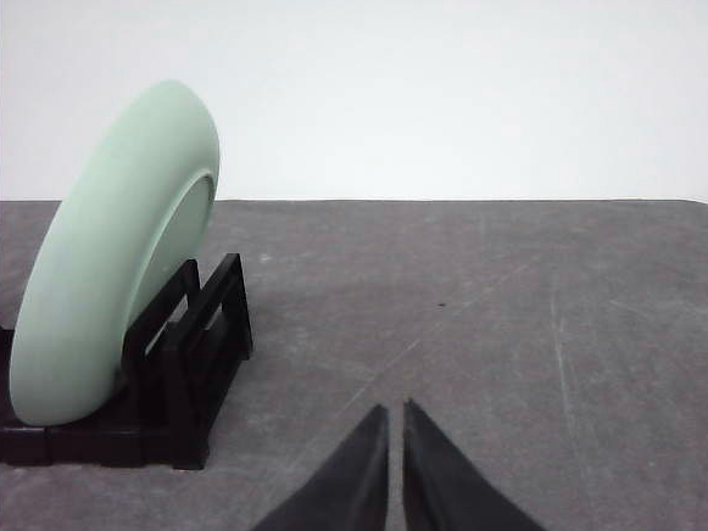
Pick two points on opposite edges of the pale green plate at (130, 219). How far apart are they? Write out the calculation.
Physical size ≈ 17.4 cm
Edge pixels: (18, 415), (200, 103)
Apparent size = √((200 - 18)² + (415 - 103)²) = 361 px
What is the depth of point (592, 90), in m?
0.671
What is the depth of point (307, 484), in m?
0.088
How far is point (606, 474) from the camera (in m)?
0.298
